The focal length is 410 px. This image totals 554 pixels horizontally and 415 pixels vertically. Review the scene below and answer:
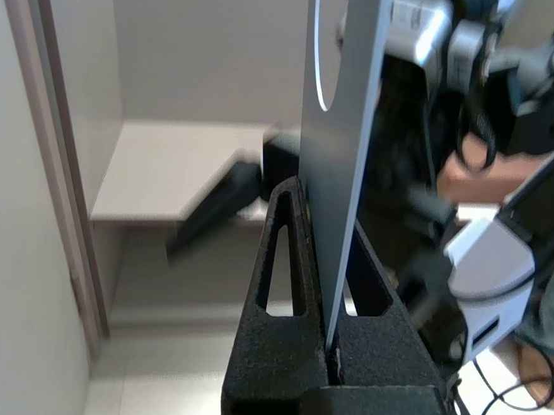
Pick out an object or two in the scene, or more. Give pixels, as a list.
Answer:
- sign (341, 135)

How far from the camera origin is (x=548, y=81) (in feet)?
0.895

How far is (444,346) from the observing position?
1.299 feet

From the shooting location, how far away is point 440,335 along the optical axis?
39.3cm

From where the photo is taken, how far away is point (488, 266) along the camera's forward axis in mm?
387

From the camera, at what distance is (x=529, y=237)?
37.9 cm

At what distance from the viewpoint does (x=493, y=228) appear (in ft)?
1.282
